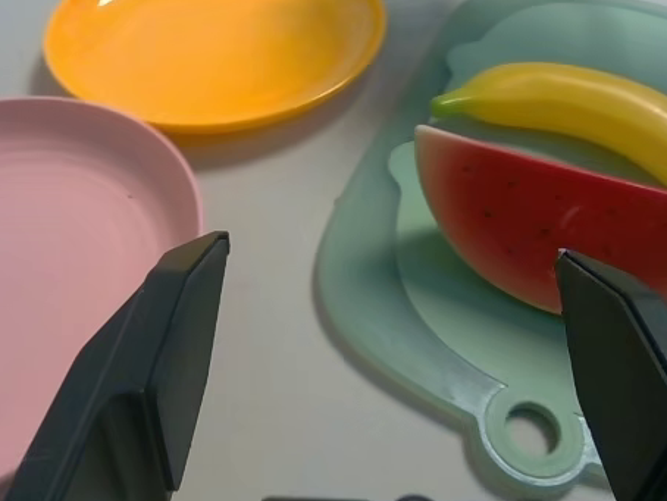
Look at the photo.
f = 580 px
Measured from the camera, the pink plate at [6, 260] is 26 centimeters away.
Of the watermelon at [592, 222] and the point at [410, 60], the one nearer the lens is the watermelon at [592, 222].
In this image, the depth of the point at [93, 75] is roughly 33 centimeters.
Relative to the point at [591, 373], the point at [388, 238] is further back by 15 centimeters.
